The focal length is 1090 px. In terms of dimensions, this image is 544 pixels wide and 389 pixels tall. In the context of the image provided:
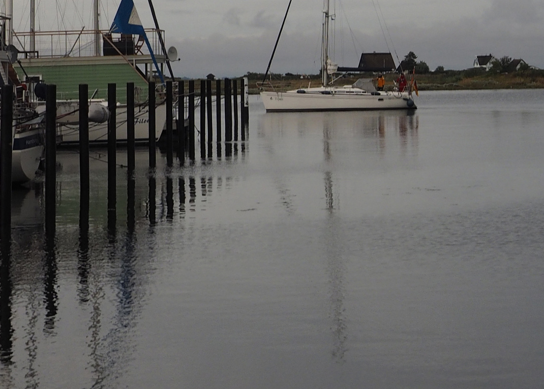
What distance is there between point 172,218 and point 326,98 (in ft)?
189

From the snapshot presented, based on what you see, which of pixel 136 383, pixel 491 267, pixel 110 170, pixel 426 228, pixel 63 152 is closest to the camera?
pixel 136 383

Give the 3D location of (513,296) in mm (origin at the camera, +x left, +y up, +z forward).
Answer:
(-2861, -1207, 12855)

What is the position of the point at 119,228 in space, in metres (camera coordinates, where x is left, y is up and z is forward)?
(2.64, -0.59, 19.05)

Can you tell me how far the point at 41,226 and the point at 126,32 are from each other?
21973mm

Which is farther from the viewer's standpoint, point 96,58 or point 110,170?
point 96,58

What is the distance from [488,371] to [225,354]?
248cm

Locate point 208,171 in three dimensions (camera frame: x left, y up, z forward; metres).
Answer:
(1.77, 0.63, 30.65)

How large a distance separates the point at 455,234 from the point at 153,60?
23.8 meters

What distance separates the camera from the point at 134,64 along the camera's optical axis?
4038 cm

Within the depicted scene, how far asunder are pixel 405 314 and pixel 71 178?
17.9 meters

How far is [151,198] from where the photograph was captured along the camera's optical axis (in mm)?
23372

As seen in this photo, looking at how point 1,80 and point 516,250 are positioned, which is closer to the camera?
point 516,250

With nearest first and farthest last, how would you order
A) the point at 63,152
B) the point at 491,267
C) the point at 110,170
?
the point at 491,267
the point at 110,170
the point at 63,152

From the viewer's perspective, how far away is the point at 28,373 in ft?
32.2

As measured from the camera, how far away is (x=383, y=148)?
40900mm

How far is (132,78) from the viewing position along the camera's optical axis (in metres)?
40.3

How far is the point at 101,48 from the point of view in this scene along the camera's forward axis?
41473mm

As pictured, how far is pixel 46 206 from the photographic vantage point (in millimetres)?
18237

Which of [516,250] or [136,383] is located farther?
[516,250]

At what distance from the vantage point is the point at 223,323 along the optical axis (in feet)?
38.3

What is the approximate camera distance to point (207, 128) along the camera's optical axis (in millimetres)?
58452

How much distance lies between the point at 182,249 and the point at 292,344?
630 centimetres
